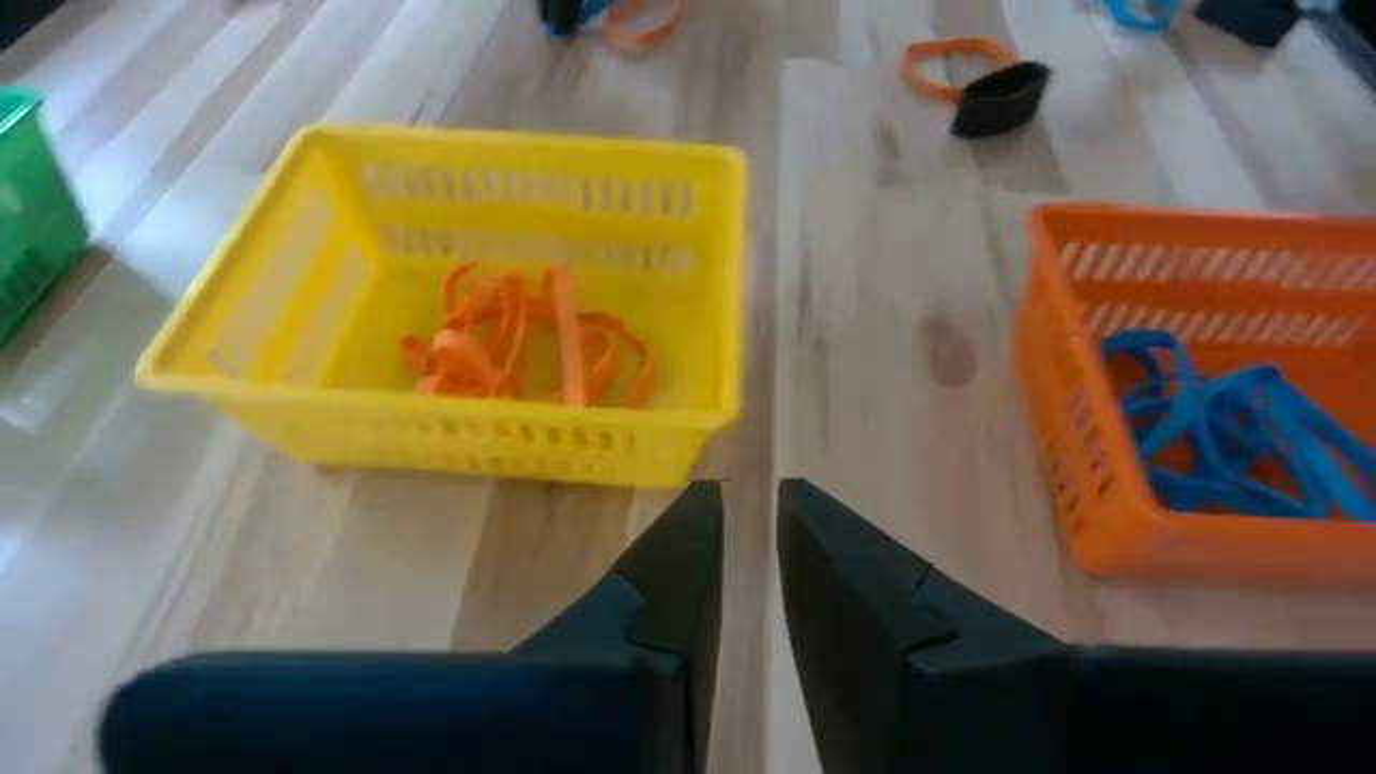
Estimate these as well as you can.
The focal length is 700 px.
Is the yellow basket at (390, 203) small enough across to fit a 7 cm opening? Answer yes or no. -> no
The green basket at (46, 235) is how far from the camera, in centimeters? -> 25.6
